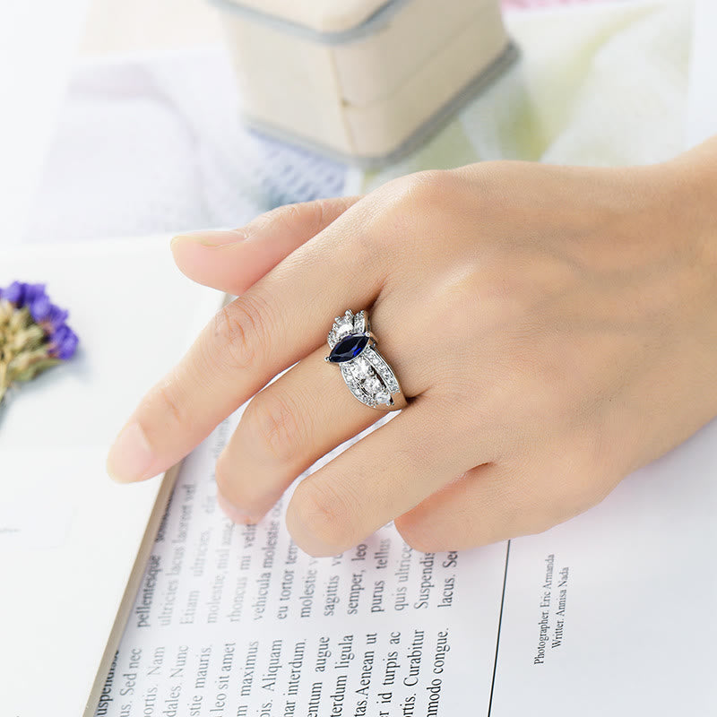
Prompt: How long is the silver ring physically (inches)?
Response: Roughly 0.8 inches

